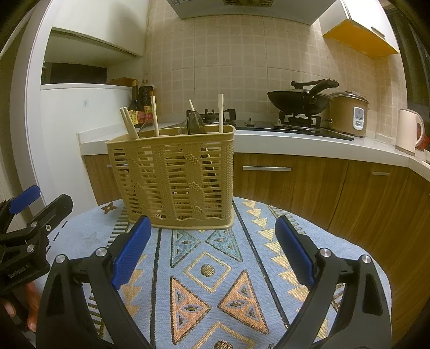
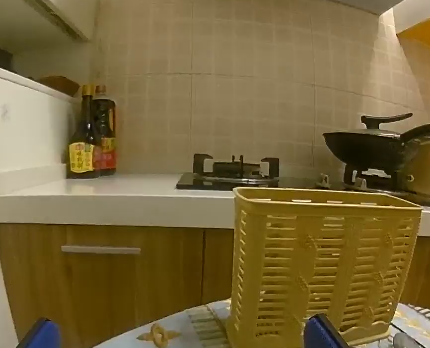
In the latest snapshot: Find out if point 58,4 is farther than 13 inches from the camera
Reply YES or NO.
YES.

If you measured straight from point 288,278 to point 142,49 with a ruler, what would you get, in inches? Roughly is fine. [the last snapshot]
It's about 40 inches.

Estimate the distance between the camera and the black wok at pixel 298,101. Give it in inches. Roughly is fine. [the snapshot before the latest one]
About 22 inches.

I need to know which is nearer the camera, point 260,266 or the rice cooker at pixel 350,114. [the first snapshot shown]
Point 260,266, I think.

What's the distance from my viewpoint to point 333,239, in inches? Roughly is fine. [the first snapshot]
Roughly 8 inches from the viewpoint.

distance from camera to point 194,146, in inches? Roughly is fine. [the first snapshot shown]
Looks like 8 inches.

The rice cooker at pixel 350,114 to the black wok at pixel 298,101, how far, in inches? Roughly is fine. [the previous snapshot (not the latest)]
16 inches

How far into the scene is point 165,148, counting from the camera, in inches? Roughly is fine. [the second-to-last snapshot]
I'd say 8 inches.

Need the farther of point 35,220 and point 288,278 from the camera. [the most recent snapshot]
My answer is point 35,220.

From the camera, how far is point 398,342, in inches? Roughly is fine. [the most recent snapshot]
Somewhere near 10 inches.

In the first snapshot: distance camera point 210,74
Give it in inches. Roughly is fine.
Depth: 35 inches.

